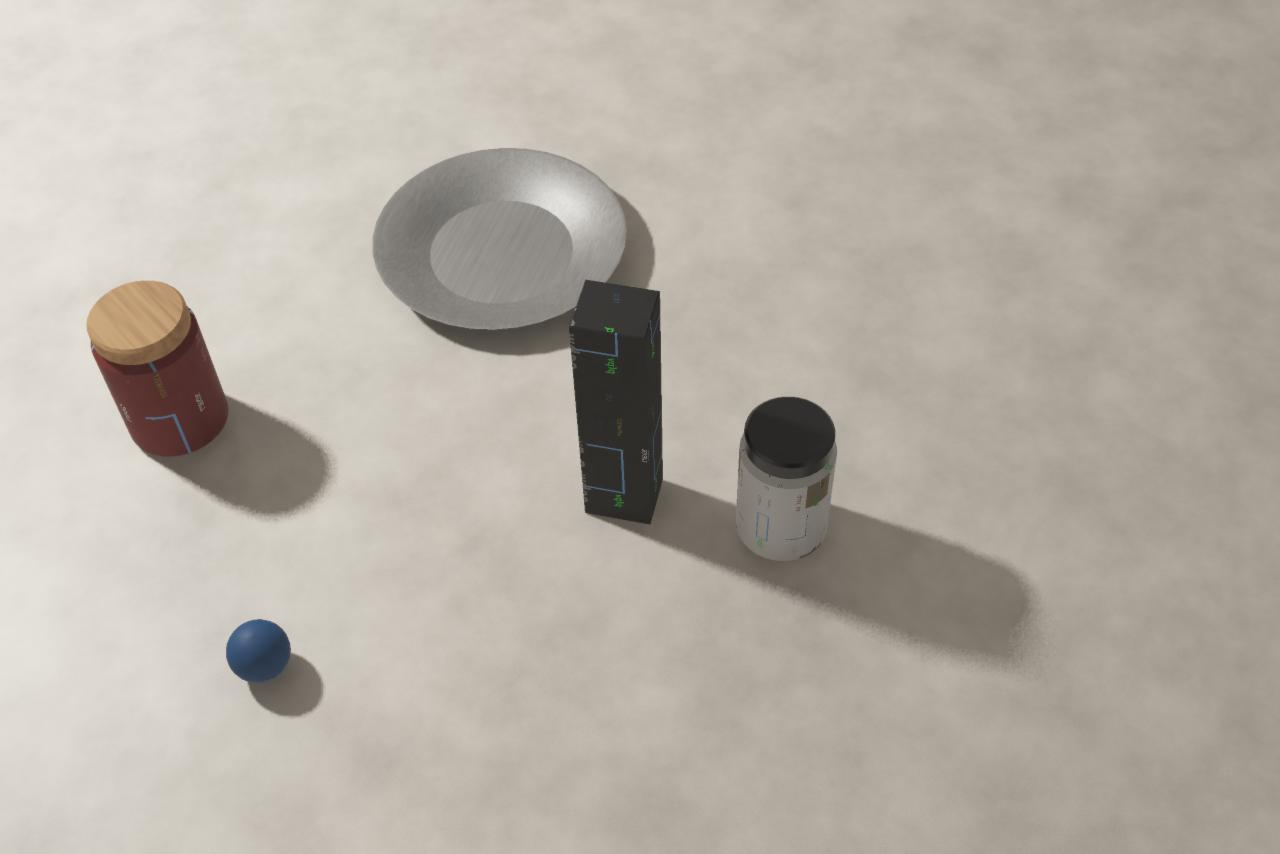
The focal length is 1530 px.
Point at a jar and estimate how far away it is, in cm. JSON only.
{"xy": [157, 367], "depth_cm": 99.1}
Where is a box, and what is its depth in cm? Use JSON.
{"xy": [618, 398], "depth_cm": 92.2}
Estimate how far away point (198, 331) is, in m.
1.015
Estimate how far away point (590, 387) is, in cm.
92.0
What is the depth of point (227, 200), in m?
1.223
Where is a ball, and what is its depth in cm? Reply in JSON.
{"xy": [258, 651], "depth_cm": 92.9}
